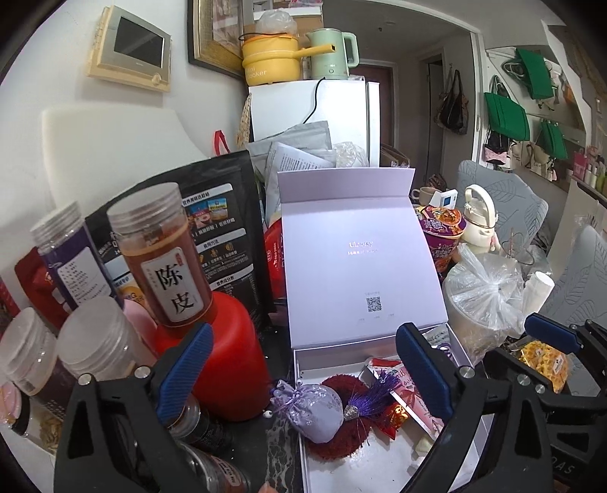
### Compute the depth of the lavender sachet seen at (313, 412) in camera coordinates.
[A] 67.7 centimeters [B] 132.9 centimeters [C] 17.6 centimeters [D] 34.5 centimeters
[C]

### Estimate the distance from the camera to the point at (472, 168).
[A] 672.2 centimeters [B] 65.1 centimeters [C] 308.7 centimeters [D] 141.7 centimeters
[B]

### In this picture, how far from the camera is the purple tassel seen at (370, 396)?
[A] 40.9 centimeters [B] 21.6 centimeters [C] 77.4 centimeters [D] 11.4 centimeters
[B]

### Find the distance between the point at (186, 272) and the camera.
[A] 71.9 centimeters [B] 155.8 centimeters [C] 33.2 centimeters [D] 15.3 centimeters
[D]

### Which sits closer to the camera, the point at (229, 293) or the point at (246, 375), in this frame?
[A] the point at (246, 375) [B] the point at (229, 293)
[A]

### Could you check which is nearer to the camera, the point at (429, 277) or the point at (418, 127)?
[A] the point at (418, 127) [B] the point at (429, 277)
[B]

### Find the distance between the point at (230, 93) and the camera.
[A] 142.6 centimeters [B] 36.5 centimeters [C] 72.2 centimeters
[C]

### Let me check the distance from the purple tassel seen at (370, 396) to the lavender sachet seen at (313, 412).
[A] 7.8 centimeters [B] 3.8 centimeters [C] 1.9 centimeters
[A]

